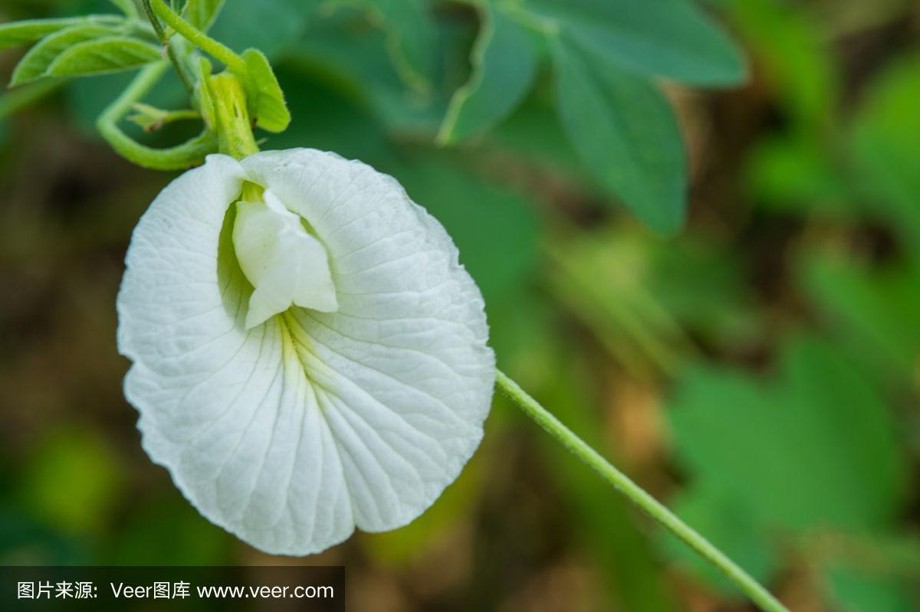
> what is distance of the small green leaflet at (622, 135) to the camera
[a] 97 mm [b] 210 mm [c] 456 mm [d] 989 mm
b
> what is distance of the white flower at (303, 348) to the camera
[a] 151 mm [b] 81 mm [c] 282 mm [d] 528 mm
a
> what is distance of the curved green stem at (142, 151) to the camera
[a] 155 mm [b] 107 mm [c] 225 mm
a
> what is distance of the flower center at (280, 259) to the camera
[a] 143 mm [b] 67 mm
a
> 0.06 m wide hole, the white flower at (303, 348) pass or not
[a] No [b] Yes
b
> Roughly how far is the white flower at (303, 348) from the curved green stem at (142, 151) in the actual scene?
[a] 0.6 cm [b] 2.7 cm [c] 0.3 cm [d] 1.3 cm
b
